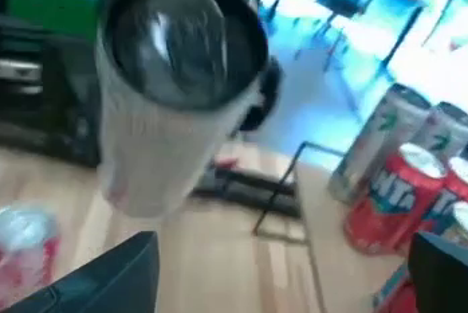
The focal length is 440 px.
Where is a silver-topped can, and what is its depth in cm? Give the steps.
Pixel: (396, 121)
Edges: (337, 197), (416, 92)
Size in the image = √((416 − 337)² + (197 − 92)²) = 131 px
Physical size ≈ 15.9 cm
Depth = focal length × physical size / size in the image = 440 × 15.9 / 131 = 53.4 cm
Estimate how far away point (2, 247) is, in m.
0.36
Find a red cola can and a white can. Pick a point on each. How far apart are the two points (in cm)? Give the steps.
Red cola can: pixel (386, 211), depth ≈ 46.4 cm
White can: pixel (443, 136), depth ≈ 51.0 cm
Offset in the image plane ≈ 11.7 cm
Depth offset = 51.0 − 46.4 = 4.6 cm
Distance = √(offset in the image plane² + depth offset²) = √(11.7² + 4.6²) = 12.6 cm
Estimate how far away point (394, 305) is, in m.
0.33
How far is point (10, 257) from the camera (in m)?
0.37
